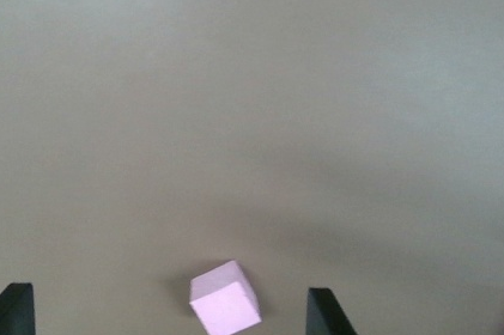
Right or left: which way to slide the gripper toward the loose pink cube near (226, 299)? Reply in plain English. To line up with the loose pink cube near (226, 299), the gripper must shift right.
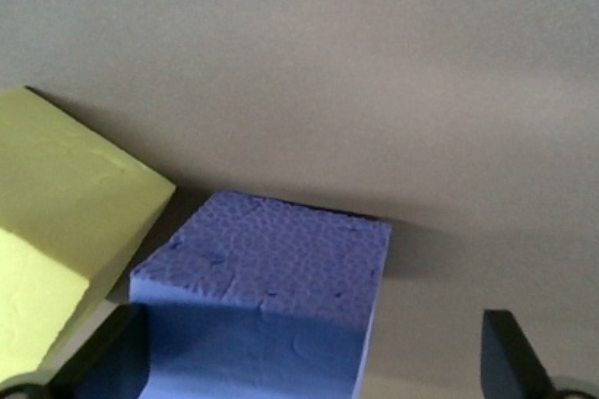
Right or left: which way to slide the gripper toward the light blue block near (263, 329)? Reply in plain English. To line up with the light blue block near (263, 329), the gripper must shift left.
